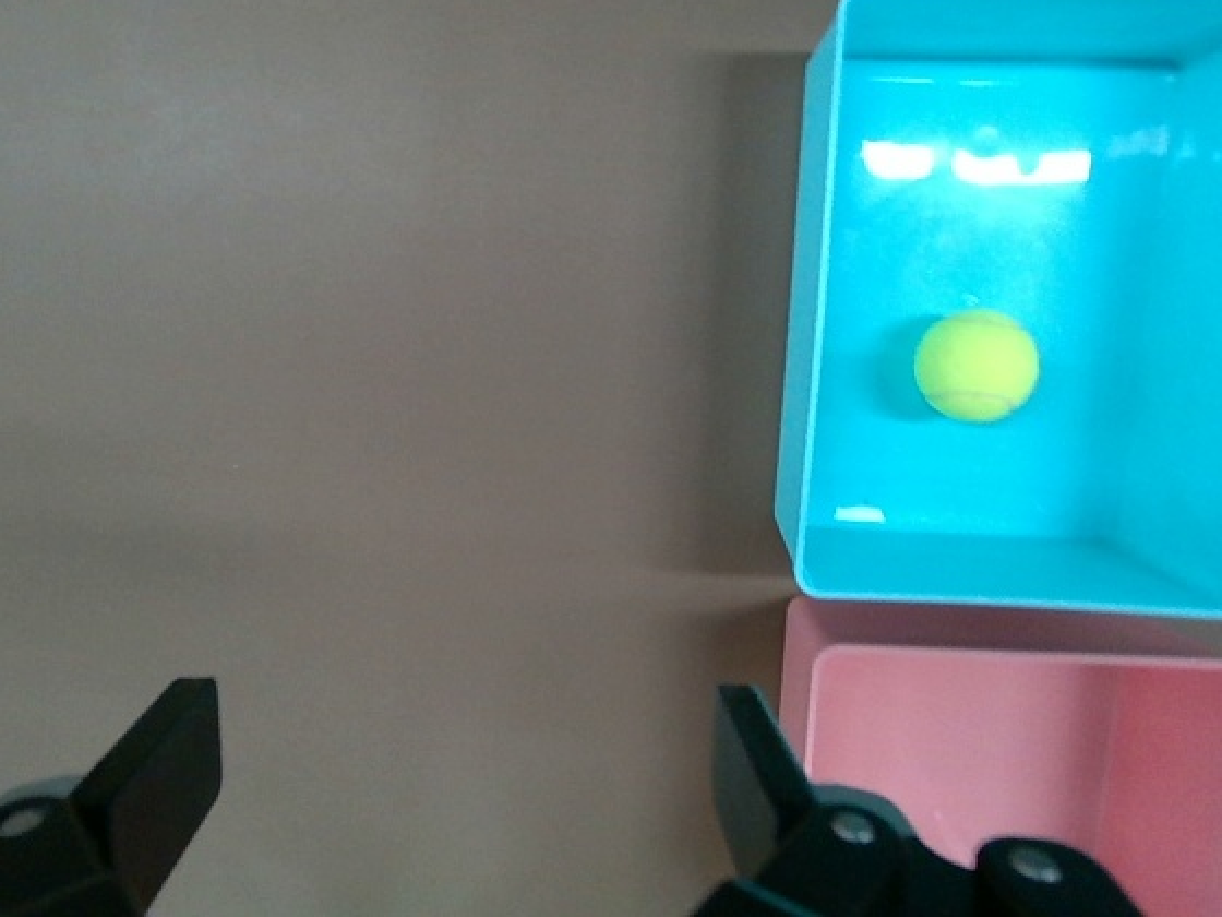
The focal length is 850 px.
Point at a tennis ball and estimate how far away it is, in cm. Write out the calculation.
Position in the image: (976, 361)
Edge pixels: (976, 311), (976, 422)
Size in pixels = 422 - 311 = 111 px
Real size ≈ 6.5 cm
Depth = focal length · real size / size in pixels = 850 · 6.5 / 111 = 49.8 cm
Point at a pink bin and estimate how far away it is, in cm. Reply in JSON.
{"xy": [1000, 721], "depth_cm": 56.2}
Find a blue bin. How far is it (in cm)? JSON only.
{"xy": [1011, 147], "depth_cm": 51.3}
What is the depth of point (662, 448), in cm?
55.3
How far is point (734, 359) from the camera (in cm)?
54.2
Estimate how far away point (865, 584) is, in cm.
46.4
